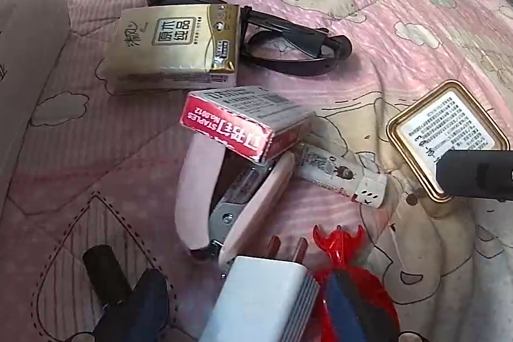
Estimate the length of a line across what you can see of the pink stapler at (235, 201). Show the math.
Physical size: about 3.7 cm
Edge pixels: (179, 182), (267, 213)
Size in pixels = sqrt((267 - 179)^2 + (213 - 182)^2) = 93 px
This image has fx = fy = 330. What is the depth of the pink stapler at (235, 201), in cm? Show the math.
Depth = focal length * physical size / size in pixels = 330 * 3.7 / 93 = 13.1 cm
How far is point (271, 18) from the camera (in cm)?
20.4
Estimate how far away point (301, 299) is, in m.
0.11
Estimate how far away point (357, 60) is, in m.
0.23
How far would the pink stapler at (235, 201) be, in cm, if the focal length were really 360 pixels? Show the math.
Depth = focal length * physical size / size in pixels = 360 * 3.7 / 93 = 14.3 cm
